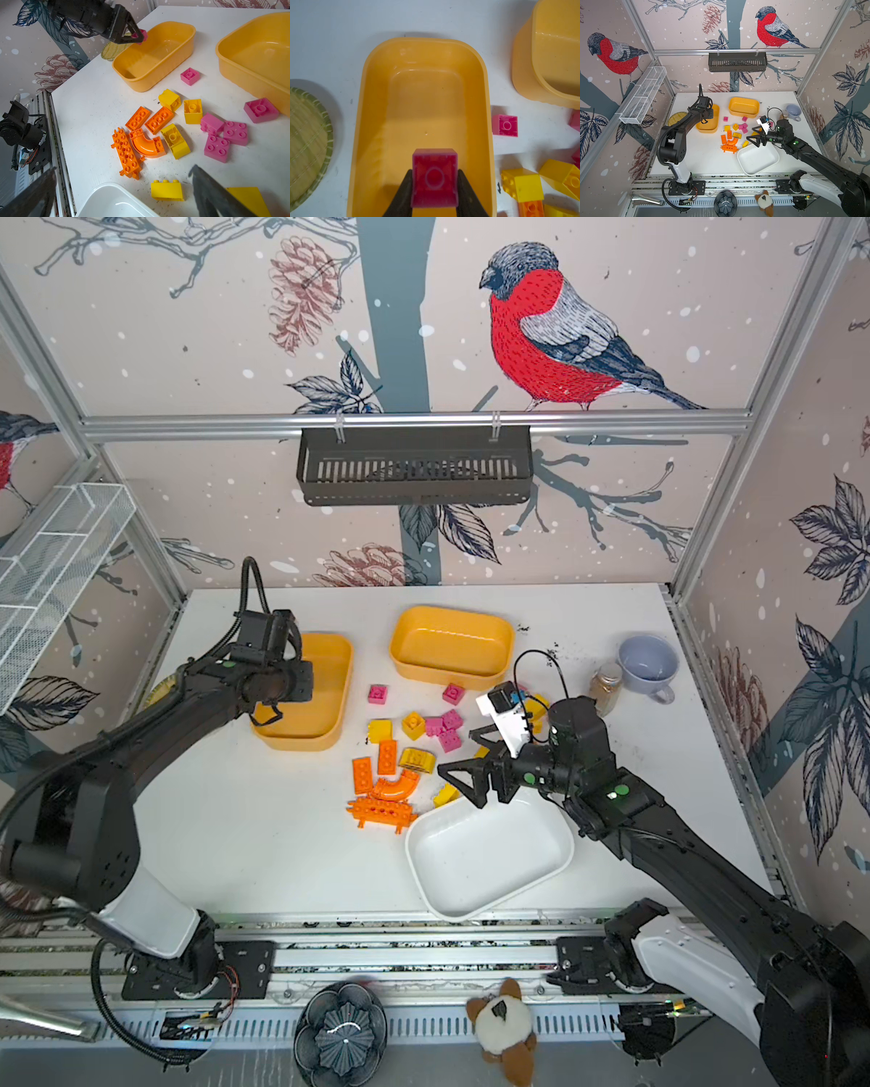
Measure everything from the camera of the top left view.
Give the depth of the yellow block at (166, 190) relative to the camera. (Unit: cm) approx. 21.4 centimetres
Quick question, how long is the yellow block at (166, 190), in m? approx. 0.048 metres
